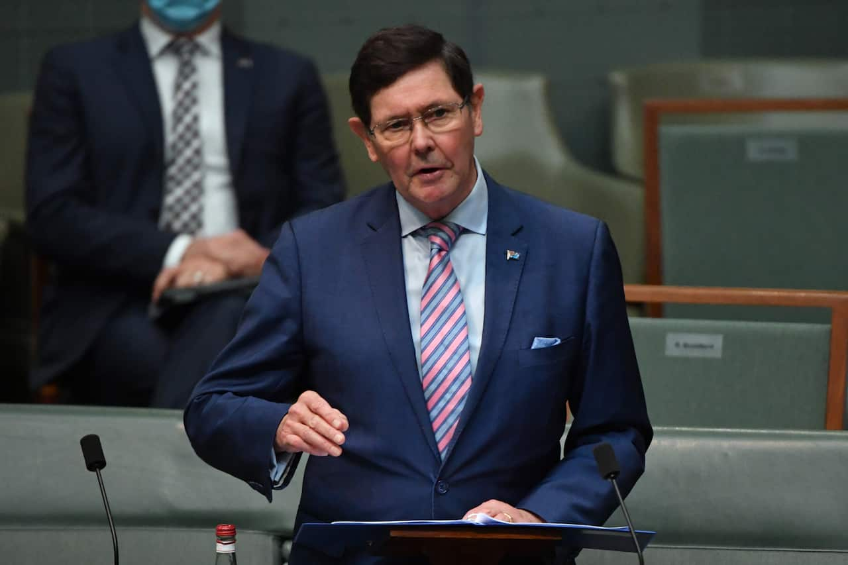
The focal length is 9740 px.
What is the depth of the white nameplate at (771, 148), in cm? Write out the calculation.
Edges: (744, 149), (798, 149)
Physical size ≈ 7.7 cm
Apparent size = 798 - 744 = 54 px
Depth = focal length · physical size / apparent size = 9740 · 7.7 / 54 = 1388.9 cm
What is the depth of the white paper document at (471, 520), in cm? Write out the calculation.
Edges: (334, 521), (628, 529)
Physical size ≈ 36.8 cm
Apparent size = √((628 - 334)² + (529 - 521)²) = 294 px
Depth = focal length · physical size / apparent size = 9740 · 36.8 / 294 = 1219.2 cm
